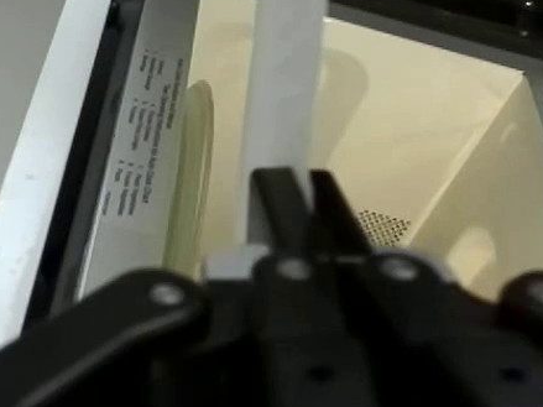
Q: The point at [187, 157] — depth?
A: Approximately 408 millimeters.
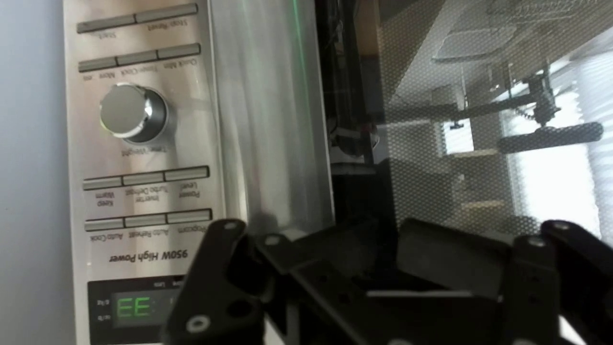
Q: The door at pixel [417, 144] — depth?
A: Approximately 166 millimeters.
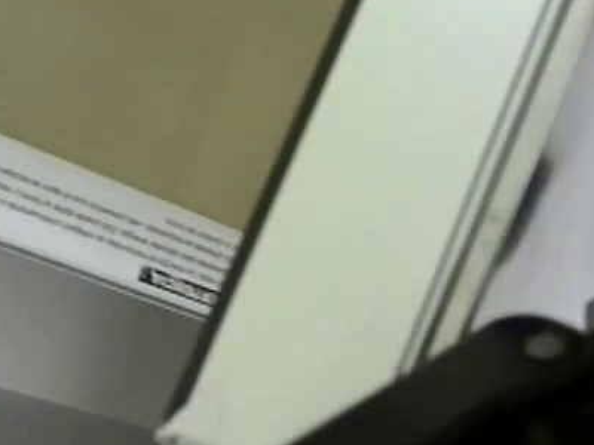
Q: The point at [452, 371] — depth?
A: Approximately 116 millimeters.
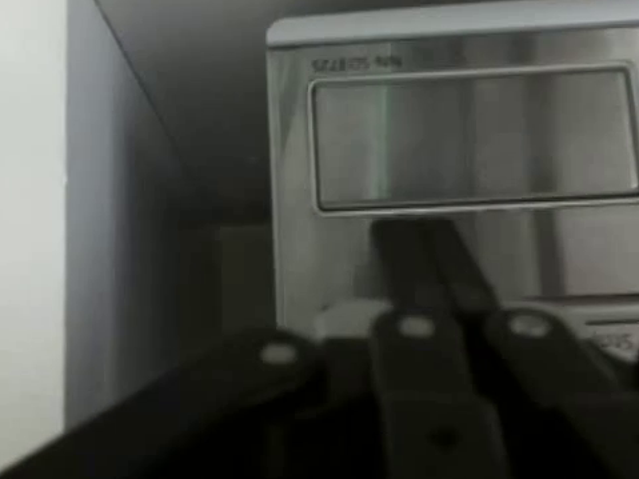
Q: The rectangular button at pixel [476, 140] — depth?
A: Approximately 210 millimeters.
